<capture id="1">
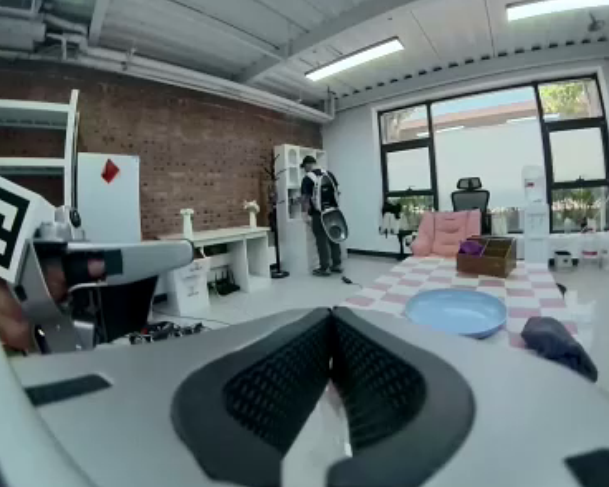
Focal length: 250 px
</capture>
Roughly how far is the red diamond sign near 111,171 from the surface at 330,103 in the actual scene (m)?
3.60 m

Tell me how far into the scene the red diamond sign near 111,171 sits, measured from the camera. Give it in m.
1.80 m from the camera.

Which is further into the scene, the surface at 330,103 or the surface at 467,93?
Looks like the surface at 330,103.

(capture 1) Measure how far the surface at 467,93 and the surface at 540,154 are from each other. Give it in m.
1.45 m or so.

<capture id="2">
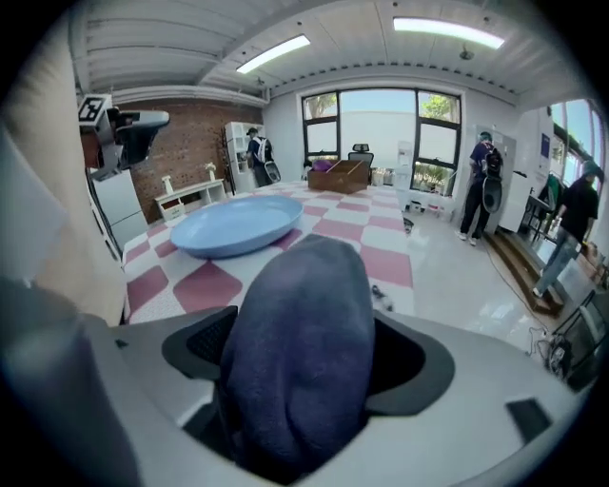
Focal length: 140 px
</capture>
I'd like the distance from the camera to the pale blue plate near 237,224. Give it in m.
It's roughly 0.28 m from the lens.

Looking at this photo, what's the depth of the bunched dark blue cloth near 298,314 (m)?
Its depth is about 0.06 m.

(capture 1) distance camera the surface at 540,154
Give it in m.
Its depth is about 2.42 m.

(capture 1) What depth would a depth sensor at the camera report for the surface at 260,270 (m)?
Its depth is about 3.30 m.

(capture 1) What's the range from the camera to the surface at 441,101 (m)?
That's 3.17 m.

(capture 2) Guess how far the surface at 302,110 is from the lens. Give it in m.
2.89 m.

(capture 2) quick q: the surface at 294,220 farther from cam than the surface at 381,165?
No

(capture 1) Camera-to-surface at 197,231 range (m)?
Estimated at 3.07 m.

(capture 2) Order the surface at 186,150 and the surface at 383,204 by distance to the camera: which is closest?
Should be the surface at 383,204.

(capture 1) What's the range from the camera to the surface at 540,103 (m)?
Looks like 2.20 m.

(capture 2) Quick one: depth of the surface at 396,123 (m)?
About 2.16 m from the camera.

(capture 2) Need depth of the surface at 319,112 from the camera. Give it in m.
About 2.78 m from the camera.

